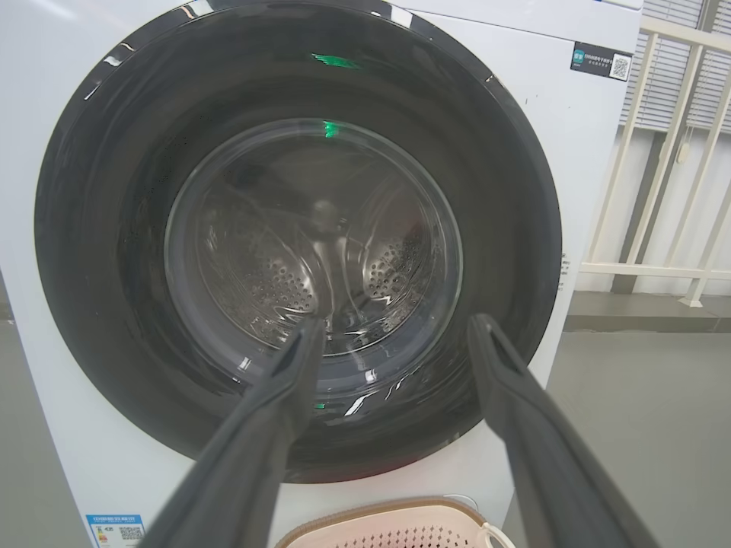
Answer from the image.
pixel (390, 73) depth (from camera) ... 12in
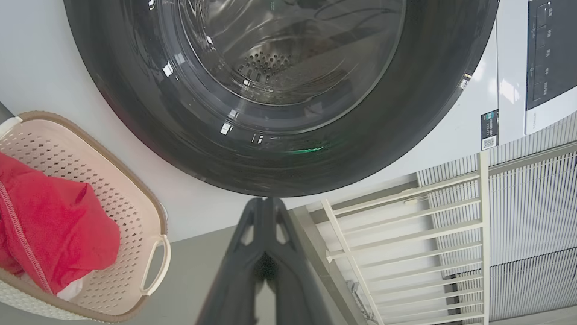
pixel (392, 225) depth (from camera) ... 71in
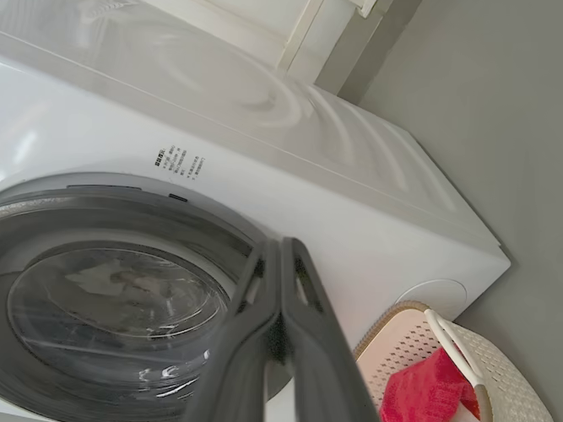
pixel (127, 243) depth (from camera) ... 18in
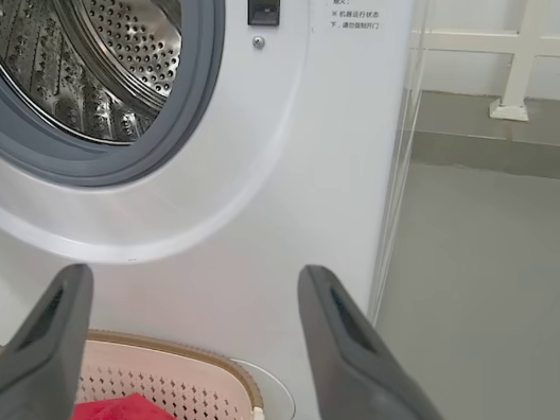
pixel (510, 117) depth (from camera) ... 49in
